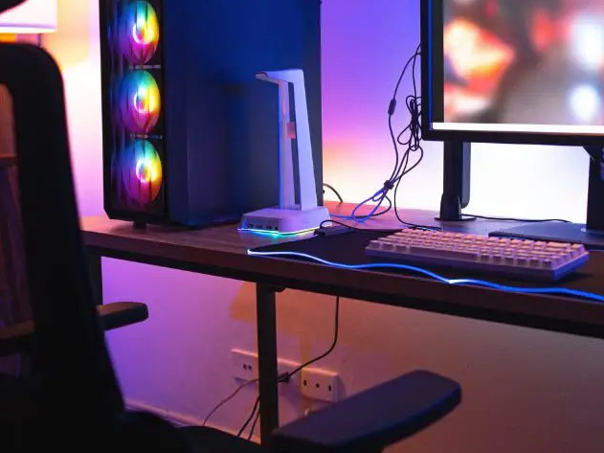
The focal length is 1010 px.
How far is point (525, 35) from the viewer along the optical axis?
174cm

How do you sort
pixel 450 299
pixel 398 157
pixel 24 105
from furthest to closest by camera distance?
pixel 398 157 > pixel 450 299 > pixel 24 105

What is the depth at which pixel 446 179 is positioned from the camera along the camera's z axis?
1.95m

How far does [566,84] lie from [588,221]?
245 millimetres

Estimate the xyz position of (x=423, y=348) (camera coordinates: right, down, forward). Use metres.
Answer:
(0.28, 0.28, 2.33)

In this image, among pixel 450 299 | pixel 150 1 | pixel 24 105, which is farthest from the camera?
pixel 150 1

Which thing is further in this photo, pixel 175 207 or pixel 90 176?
pixel 90 176

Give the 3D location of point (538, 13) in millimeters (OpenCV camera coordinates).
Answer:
(409, -367, 1721)

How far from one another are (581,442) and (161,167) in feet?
3.40

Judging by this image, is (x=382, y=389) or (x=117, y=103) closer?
(x=382, y=389)

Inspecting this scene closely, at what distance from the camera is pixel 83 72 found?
120 inches

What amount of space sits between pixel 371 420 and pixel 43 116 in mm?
410

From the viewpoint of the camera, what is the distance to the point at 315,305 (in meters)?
2.52

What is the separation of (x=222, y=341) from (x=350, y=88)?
0.80m

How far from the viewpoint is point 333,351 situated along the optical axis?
250 cm

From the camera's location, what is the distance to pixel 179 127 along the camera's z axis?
1.88 metres

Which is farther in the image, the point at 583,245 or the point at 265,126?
the point at 265,126

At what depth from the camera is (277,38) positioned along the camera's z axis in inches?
81.1

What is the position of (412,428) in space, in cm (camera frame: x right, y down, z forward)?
(11, 19, 97)

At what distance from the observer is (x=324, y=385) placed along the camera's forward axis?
2507 mm

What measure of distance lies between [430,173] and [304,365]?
613 millimetres

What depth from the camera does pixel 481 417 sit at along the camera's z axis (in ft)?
7.38

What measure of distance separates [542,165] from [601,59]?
47 centimetres
